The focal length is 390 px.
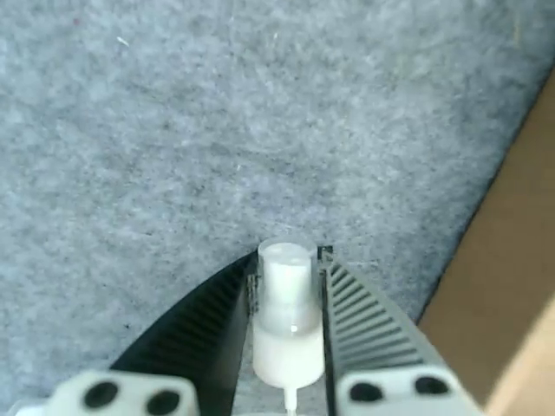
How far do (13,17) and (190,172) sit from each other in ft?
0.190

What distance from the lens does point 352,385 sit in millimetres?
77

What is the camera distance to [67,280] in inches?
5.04

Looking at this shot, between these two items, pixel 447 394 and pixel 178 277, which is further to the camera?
pixel 178 277

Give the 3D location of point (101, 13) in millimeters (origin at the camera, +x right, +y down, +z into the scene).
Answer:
(-43, -48, 97)

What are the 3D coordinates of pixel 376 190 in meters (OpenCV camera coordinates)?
(0.028, -0.005, 0.112)

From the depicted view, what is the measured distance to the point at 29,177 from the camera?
11.4 centimetres

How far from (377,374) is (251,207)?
57 millimetres

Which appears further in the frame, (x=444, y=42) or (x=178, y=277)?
(x=178, y=277)

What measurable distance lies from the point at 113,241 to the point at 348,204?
7.3 cm

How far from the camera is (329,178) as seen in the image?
4.38 inches

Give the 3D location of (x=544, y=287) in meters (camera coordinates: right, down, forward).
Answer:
(0.054, 0.016, 0.080)

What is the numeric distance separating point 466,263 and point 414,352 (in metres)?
0.037

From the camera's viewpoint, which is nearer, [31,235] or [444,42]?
[444,42]

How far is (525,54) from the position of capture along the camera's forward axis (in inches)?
3.81

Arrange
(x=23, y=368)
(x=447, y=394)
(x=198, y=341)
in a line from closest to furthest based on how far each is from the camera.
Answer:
(x=447, y=394)
(x=198, y=341)
(x=23, y=368)

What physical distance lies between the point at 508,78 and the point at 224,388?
0.342ft

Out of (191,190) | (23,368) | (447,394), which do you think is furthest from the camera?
(23,368)

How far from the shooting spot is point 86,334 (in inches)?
5.37

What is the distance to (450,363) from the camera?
4.11 inches

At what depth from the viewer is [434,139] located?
106mm

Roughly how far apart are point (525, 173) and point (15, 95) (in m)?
0.133

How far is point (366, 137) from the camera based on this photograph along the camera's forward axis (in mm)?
106
